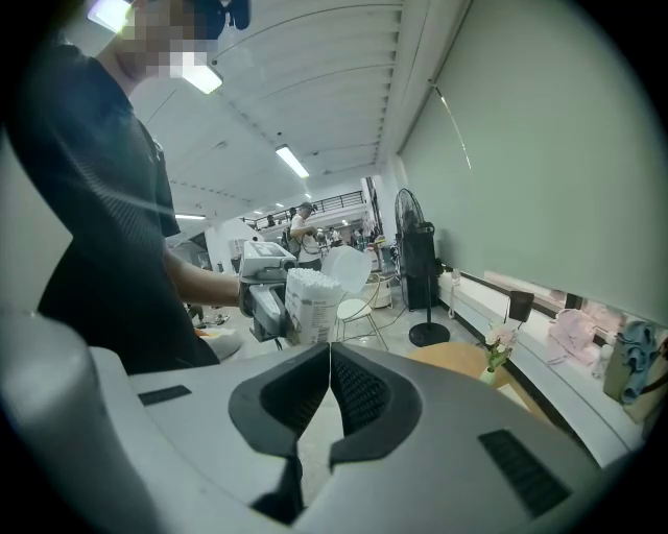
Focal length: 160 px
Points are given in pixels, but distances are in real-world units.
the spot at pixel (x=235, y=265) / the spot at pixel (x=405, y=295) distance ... 5.2m.
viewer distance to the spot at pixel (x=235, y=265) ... 4.9m.
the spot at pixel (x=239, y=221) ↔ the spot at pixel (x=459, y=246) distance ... 6.3m.
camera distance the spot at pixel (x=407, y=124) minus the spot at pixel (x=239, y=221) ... -3.4m.
